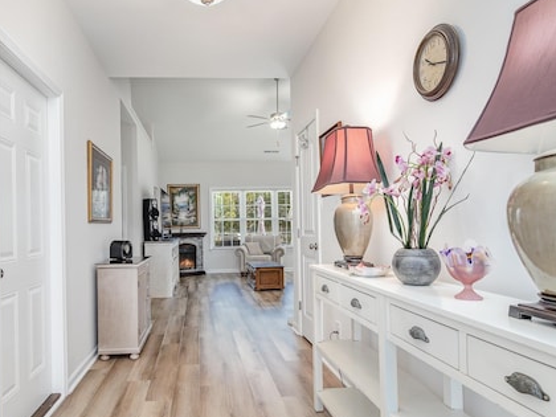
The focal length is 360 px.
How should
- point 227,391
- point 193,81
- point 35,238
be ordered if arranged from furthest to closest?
point 193,81, point 227,391, point 35,238

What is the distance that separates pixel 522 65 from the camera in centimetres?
91

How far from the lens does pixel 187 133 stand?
7.50 metres

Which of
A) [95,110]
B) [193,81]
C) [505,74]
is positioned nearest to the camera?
[505,74]

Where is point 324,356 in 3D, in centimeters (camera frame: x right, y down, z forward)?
(25, 84, 207)

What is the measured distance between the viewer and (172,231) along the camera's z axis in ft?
28.2

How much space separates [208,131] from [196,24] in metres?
4.87

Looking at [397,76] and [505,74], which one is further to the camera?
[397,76]

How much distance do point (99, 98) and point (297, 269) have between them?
2548 mm

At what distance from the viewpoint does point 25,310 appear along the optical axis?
1872mm

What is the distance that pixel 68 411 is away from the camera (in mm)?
2014

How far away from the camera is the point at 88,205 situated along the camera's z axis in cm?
282

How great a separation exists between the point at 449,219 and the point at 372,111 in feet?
3.09

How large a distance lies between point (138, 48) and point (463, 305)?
122 inches

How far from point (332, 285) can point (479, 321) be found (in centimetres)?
105

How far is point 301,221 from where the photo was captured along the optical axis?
362 centimetres

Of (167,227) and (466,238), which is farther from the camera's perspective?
(167,227)

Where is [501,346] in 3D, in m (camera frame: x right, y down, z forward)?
(0.51, 0.32, 0.92)

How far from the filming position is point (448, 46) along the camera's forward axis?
164 cm

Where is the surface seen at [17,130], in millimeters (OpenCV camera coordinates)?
(-1468, -444, 1870)

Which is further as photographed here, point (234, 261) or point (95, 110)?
point (234, 261)

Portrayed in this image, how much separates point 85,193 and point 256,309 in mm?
2942

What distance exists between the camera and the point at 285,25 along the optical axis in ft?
9.71
